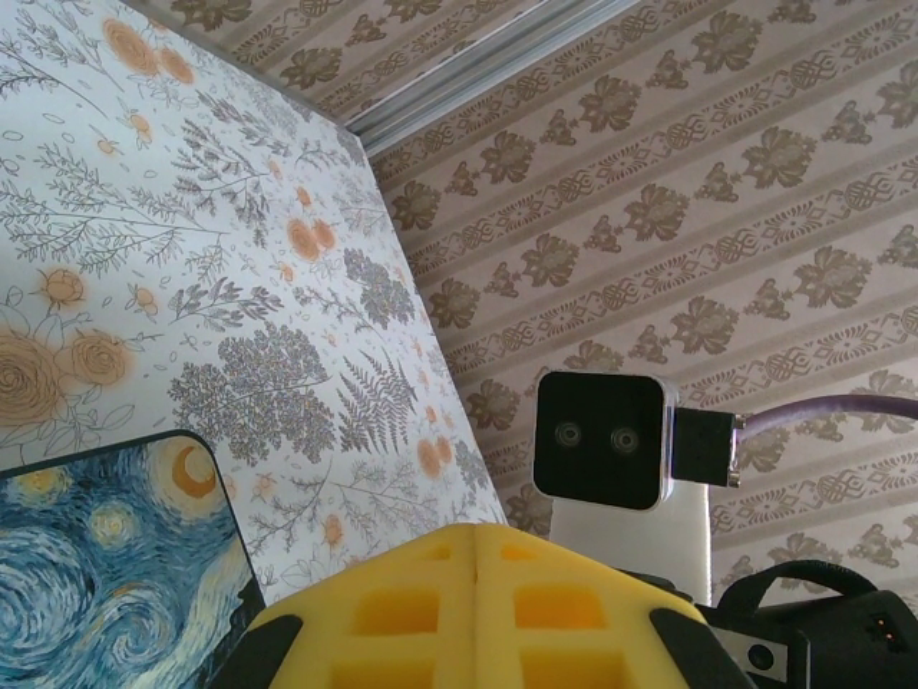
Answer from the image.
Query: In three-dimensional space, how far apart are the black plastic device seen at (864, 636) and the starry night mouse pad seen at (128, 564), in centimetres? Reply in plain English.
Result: Measured in 3D, the distance from the black plastic device seen at (864, 636) to the starry night mouse pad seen at (128, 564) is 24.6cm.
